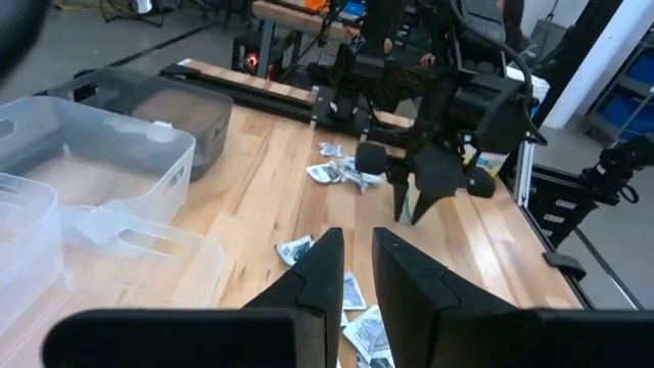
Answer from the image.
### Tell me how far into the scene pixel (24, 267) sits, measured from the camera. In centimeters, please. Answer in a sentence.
Pixel (24, 267) has a depth from the camera of 25 cm.

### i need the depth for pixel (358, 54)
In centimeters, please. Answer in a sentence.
Pixel (358, 54) has a depth from the camera of 58 cm.

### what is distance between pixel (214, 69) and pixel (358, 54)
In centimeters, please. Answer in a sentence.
The estimated distance from pixel (358, 54) to pixel (214, 69) is 40 cm.

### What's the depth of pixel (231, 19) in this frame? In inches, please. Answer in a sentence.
In this image, the depth of pixel (231, 19) is roughly 177 in.

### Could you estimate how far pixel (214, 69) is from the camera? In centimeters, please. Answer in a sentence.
In camera coordinates, pixel (214, 69) has a depth of 80 cm.

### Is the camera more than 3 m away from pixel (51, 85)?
no

